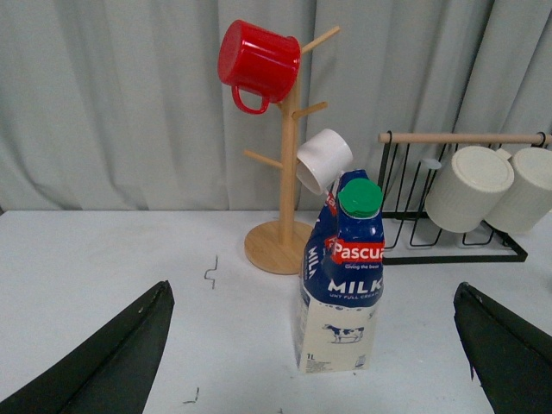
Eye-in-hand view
<question>How far does the arm still need to advance before the fingertips are even with the red mug? Use inches. Digits only.</question>
<answer>12.0</answer>
<question>Does the end effector need a leftward or rightward shift to align with the red mug?</question>
<answer>left</answer>
<question>The cup located at [324, 155] sideways from the fingers: how far? Use inches.</question>
<answer>right 2.2</answer>
<question>How much do I need to move up or down, in my own frame, to center the gripper on the red mug? Use inches.</question>
<answer>up 1.1</answer>
